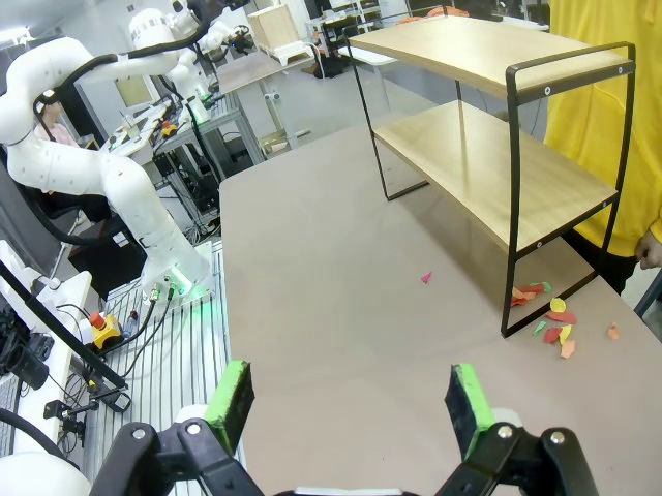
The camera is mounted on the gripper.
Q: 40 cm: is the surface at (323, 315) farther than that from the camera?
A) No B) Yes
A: B) Yes
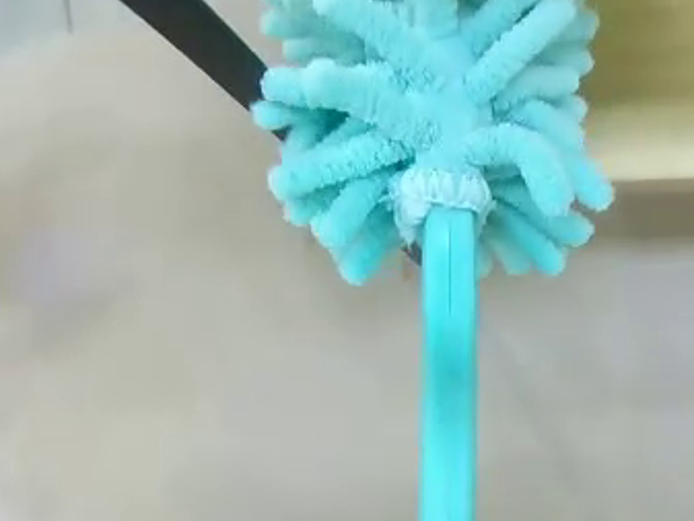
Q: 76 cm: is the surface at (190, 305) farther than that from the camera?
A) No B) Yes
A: A) No
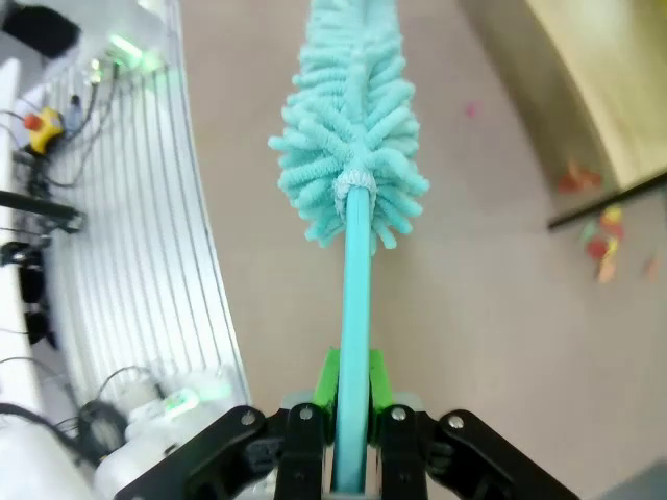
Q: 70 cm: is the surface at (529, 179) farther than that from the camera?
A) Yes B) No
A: B) No
